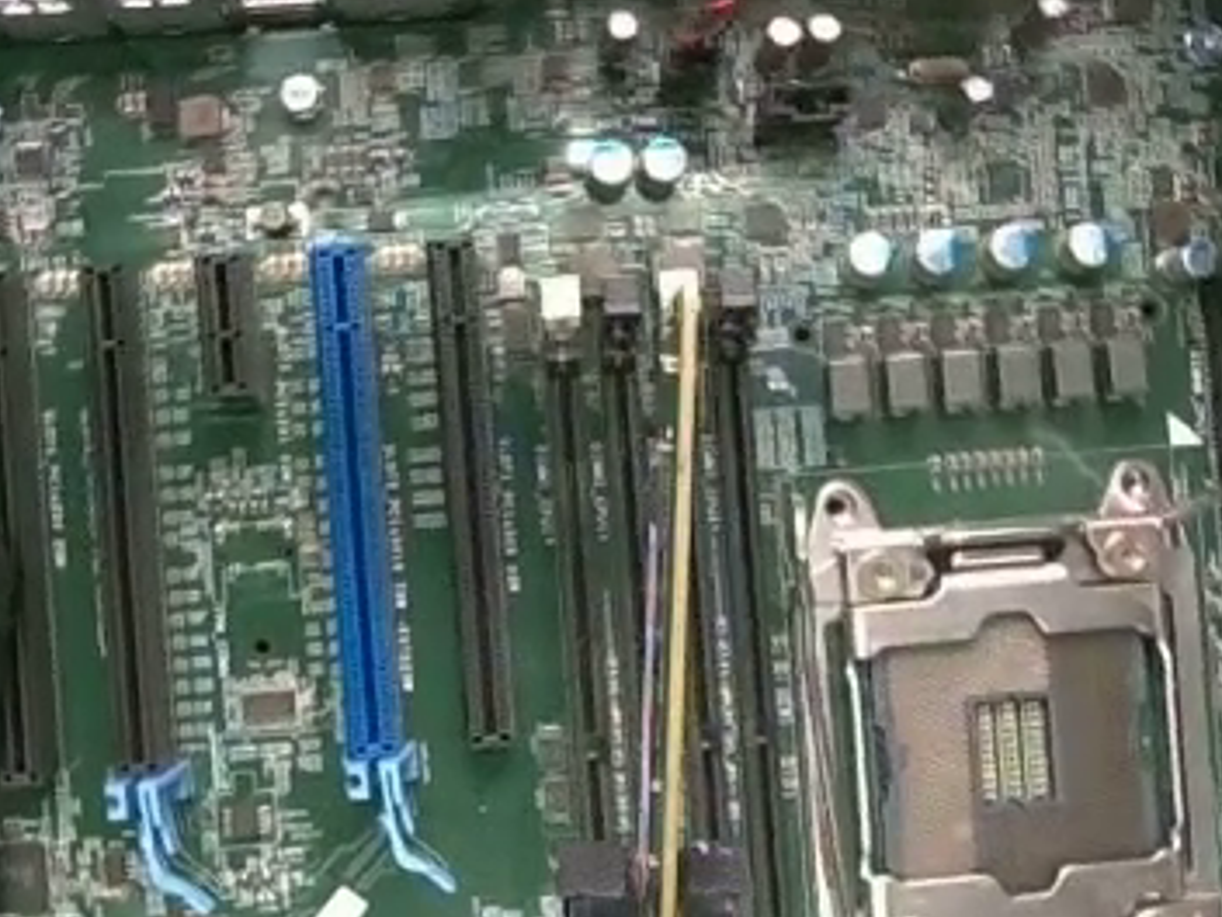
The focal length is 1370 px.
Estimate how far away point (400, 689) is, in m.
0.249
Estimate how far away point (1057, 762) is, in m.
0.252
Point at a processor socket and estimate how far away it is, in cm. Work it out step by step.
Pixel: (1008, 731)
Endpoints: (808, 759), (1206, 731)
Span in pixels = sqrt((1206 - 808)^2 + (759 - 731)^2) = 399 px
Real span: about 7.6 cm
Distance = focal length * real span / span in pixels = 1370 * 7.6 / 399 = 26.1 cm
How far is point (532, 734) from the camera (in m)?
0.250
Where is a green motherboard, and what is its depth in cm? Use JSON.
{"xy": [529, 171], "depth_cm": 25.3}
